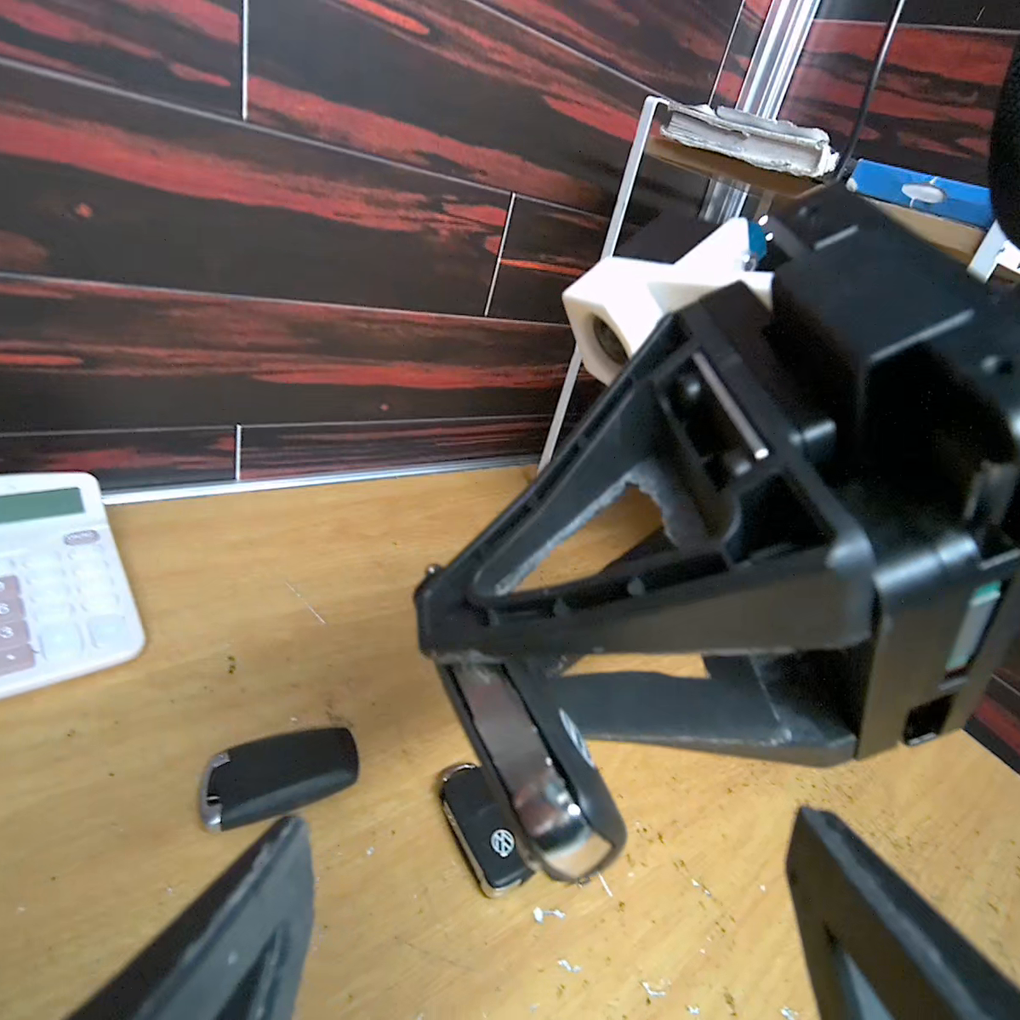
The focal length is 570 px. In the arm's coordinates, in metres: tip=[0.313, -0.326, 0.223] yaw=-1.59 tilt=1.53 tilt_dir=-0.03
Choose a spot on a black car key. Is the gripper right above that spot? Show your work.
Black car key: pixel (533, 767)
Going straight down, the gripper lands at: (541, 846)
Gap right in the picture ≈ -0.002 m
Gap up in the picture ≈ 0.011 m
Picture right, in the arm's axes = (cos(yaw), sin(yaw)) = (cos(-1.59), sin(-1.59)) = (-0.019, -1.000)
Picture up, in the arm's axes = (-sin(yaw), cos(yaw)) = (1.000, -0.019)
Move = gap right × picture right + gap up × picture up = -0.002 × (-0.019, -1.000) + 0.011 × (1.000, -0.019) = (0.011, 0.002) m
Goal = tip + move = (0.313, -0.326) + (0.011, 0.002) = (0.324, -0.324) m
Distance to move = √(0.011² + 0.002²) = 0.011 m
Lined up (within 0.02 m)? 0.011 < 0.02, so yes
